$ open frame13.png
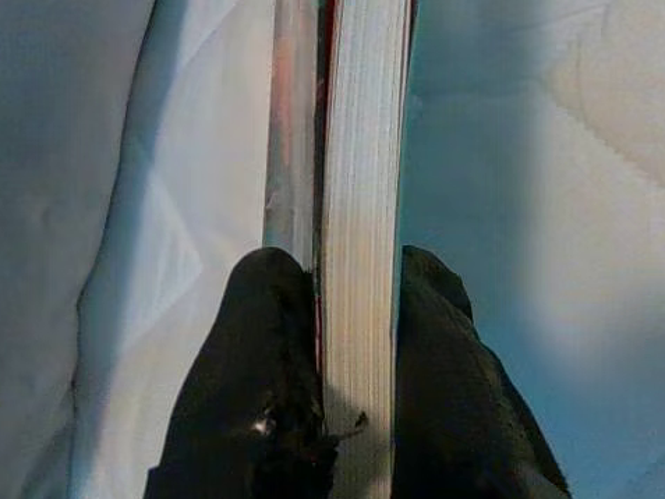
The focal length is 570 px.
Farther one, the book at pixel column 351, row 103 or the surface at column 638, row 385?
The surface at column 638, row 385
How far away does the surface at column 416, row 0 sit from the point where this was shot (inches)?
3.0 inches
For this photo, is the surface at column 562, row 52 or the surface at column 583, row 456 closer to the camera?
The surface at column 583, row 456
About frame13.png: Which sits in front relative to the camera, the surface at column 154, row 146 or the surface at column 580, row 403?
The surface at column 580, row 403
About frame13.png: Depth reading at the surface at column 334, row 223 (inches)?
2.8 inches
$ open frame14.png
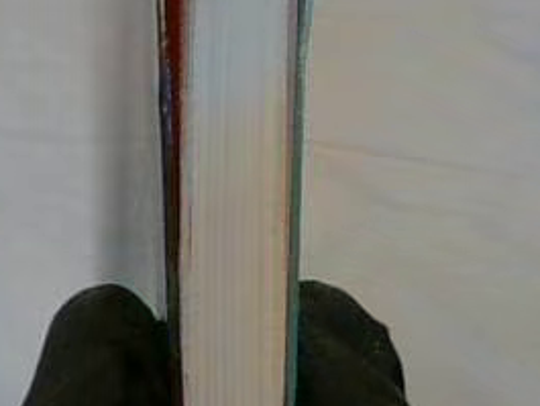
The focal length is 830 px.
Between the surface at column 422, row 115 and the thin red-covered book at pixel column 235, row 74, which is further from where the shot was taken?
The surface at column 422, row 115
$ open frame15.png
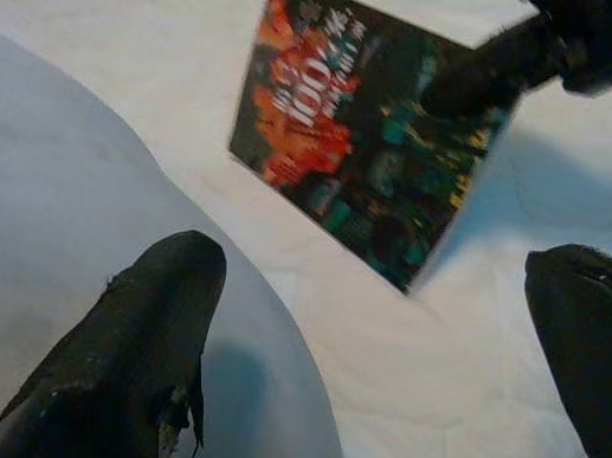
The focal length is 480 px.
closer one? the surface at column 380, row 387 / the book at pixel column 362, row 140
The surface at column 380, row 387
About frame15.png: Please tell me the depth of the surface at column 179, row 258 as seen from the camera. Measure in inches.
3.4 inches
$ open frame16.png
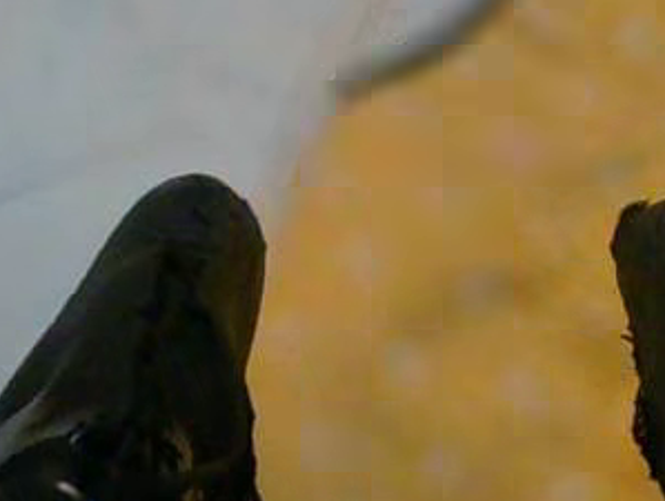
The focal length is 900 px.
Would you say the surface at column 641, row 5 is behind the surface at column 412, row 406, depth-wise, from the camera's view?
Yep
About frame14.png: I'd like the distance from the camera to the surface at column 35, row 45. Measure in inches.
16.0 inches
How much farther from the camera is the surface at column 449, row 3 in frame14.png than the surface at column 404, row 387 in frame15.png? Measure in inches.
8.6 inches
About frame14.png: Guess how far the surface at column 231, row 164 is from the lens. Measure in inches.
2.7 inches
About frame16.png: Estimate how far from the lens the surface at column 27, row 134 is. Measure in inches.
11.0 inches
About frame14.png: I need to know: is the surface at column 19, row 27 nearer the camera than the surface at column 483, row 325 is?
Nope
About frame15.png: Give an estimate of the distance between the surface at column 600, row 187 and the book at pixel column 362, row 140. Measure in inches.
6.5 inches
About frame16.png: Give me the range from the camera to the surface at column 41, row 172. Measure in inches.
10.8 inches
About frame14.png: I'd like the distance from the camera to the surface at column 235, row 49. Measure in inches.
2.8 inches
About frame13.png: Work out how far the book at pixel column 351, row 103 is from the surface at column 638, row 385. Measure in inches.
4.5 inches
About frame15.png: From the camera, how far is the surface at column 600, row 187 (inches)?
12.5 inches
